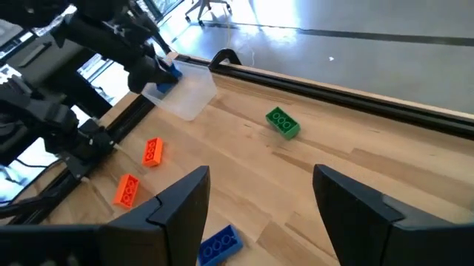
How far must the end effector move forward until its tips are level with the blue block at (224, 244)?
Approx. 17.2cm
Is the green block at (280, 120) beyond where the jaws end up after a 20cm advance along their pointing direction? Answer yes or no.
Yes
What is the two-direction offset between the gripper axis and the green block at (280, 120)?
Right 6.1cm and down 8.0cm
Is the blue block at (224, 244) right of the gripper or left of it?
Left
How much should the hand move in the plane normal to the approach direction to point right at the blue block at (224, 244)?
Left 3.6cm and down 21.6cm
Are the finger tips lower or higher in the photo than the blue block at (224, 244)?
Higher
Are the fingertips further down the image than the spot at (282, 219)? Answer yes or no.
No
